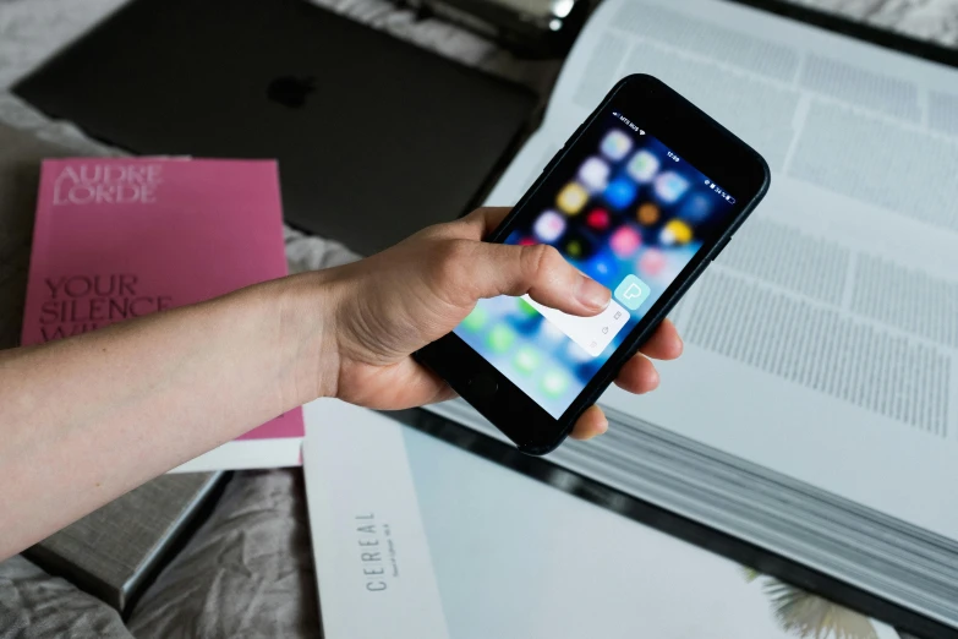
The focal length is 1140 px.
depth check: the spot at (835, 120) beyond the black smartphone? Yes.
depth check: the spot at (337, 146) beyond the spot at (810, 519)? Yes.
How far away does the white booklet located at (514, 552) sit from the point where this was shot in inches? Tell me briefly. The depth is 17.6 inches.
Give me the depth of the spot at (291, 467). Give it in inches. Tell me briefly. Estimated at 18.2 inches.
I'd like to know the distance between the white booklet located at (514, 552) and the black smartphone located at (614, 236). Give it in inches. Tell me briefly. ~5.1 inches
